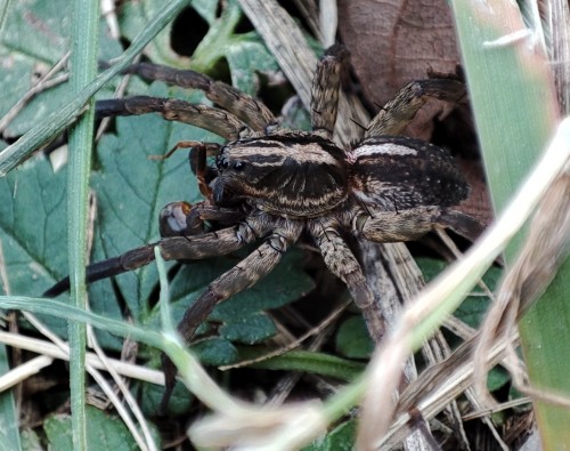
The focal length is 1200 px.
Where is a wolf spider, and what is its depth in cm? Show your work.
Pixel: (295, 186)
Edges: (49, 292), (456, 169)
Size in the image = √((456 - 49)² + (292 - 169)²) = 425 px
Physical size ≈ 2.6 cm
Distance = focal length · physical size / size in the image = 1200 · 2.6 / 425 = 7.3 cm
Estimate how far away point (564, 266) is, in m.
0.059
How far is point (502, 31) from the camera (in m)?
0.062
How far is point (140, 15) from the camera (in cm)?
7.7
